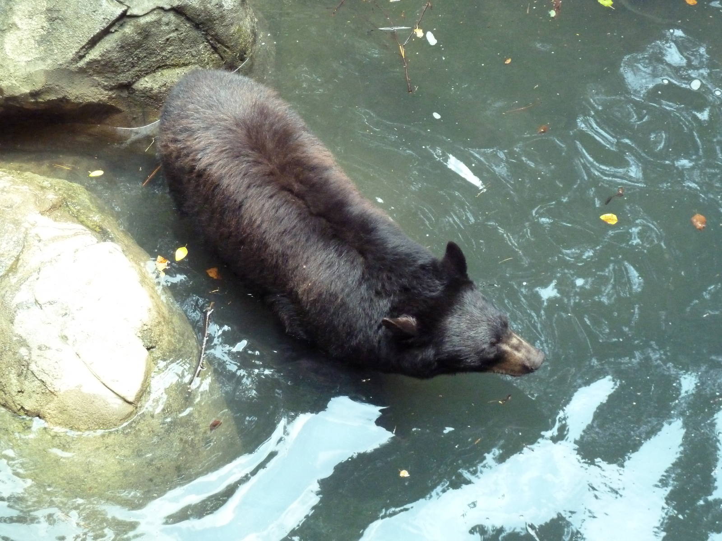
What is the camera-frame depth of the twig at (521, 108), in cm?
511.0
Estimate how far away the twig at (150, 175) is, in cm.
487.4
